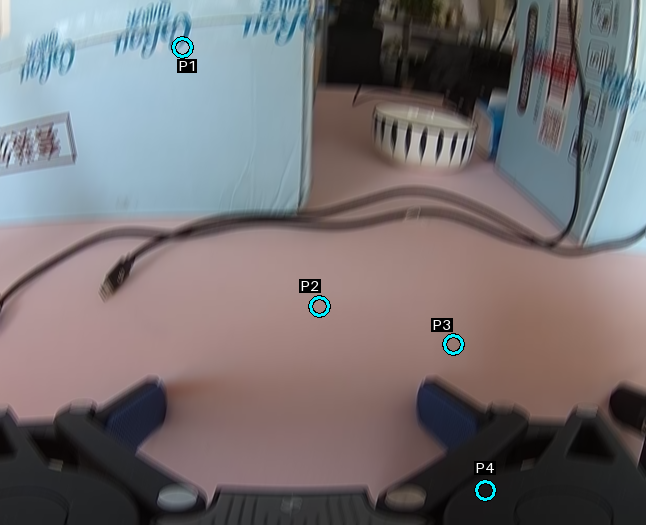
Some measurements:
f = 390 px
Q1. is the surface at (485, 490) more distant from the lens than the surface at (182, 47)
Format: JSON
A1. {"estimate": false}

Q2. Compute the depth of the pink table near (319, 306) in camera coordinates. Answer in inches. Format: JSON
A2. {"estimate_in": 7.5}

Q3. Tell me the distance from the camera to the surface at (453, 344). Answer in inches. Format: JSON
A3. {"estimate_in": 6.8}

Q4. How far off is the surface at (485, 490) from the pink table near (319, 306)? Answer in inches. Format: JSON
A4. {"estimate_in": 5.4}

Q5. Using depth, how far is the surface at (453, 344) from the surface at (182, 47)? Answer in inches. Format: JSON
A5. {"estimate_in": 8.8}

